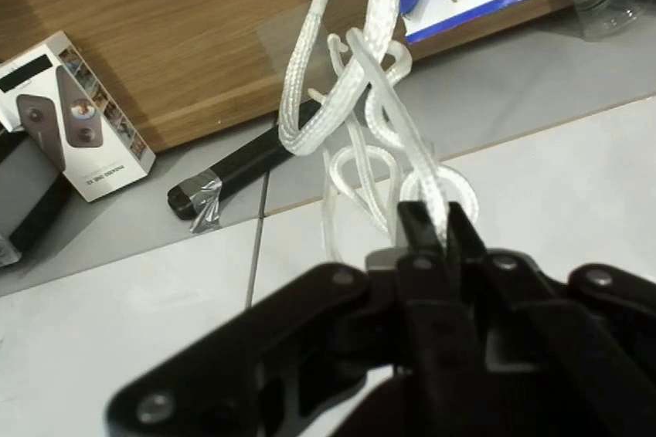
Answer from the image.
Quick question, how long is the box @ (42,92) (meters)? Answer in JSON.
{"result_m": 0.232}

